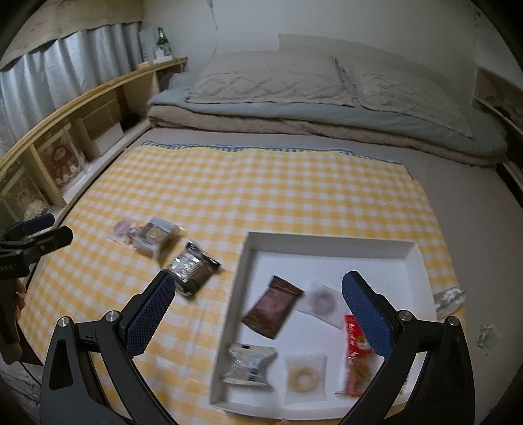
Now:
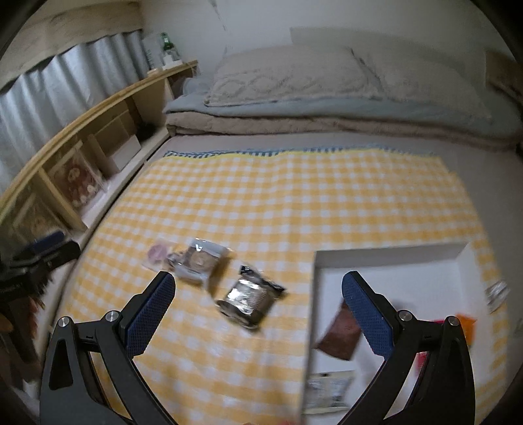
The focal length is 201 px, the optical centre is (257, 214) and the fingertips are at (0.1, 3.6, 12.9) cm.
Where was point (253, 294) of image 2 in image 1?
[191, 265]
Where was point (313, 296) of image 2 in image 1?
[243, 273]
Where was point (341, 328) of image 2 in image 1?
[267, 305]
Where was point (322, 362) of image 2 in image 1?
[245, 334]
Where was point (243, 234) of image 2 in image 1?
[195, 217]
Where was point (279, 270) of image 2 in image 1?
[221, 250]
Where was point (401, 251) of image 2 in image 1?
[341, 244]
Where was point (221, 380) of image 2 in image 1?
[158, 342]
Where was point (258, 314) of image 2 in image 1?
[194, 283]
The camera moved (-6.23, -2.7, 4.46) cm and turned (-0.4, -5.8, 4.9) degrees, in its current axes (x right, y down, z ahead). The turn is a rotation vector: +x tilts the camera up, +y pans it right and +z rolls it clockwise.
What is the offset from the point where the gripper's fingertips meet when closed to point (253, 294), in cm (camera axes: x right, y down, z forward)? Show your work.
Same point in image 1: (191, 265)
Lens distortion: too large to triangulate
Depth by eye ≈ 27.6 cm
Right of the camera ≈ -0.4 cm
Down from the camera ≈ 11.6 cm
From the fingertips = (right, down, depth) - fingertips = (-0.4, 11.6, 27.6) - (0.1, 3.6, 12.9) = (-0.5, 8.0, 14.7) cm
Would the fingertips close on that exact spot? no
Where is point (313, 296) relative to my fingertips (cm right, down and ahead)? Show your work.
Same point in image 1: (243, 273)
Lens distortion: too large to triangulate
Depth by eye ≈ 27.5 cm
Right of the camera ≈ 8.5 cm
Down from the camera ≈ 12.3 cm
From the fingertips = (right, down, depth) - fingertips = (8.5, 12.3, 27.5) - (0.1, 3.6, 12.9) = (8.4, 8.7, 14.6) cm
Would the fingertips close on that exact spot? no
